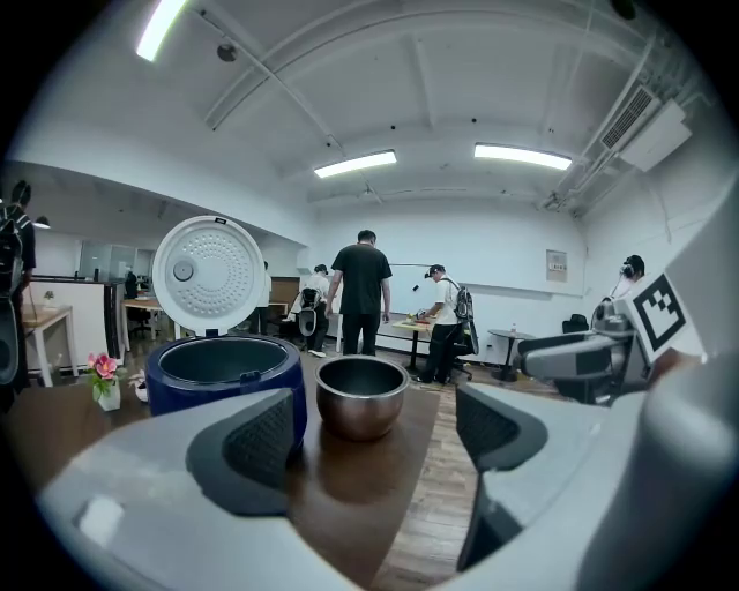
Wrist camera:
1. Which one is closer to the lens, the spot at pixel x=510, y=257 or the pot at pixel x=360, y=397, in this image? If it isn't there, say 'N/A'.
pot at pixel x=360, y=397
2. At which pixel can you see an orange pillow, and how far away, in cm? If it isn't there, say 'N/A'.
N/A
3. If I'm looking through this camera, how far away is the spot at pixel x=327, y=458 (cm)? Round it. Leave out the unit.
27
